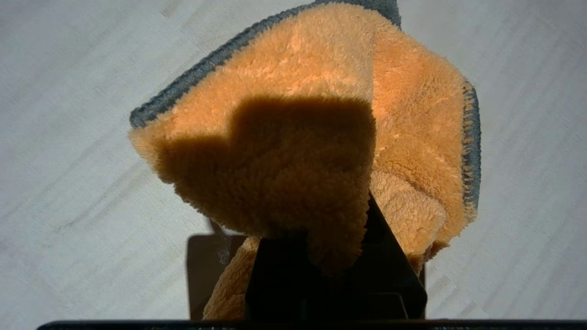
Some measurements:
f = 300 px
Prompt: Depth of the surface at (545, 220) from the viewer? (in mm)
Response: It's about 147 mm away.

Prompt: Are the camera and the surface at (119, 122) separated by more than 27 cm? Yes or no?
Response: no

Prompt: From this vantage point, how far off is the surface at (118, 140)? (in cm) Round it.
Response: 15 cm.

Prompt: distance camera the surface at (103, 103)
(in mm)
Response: Estimated at 147 mm.

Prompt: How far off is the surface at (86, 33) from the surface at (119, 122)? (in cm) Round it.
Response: Best guess: 5 cm.

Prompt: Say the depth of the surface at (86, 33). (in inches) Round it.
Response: Estimated at 6 in.

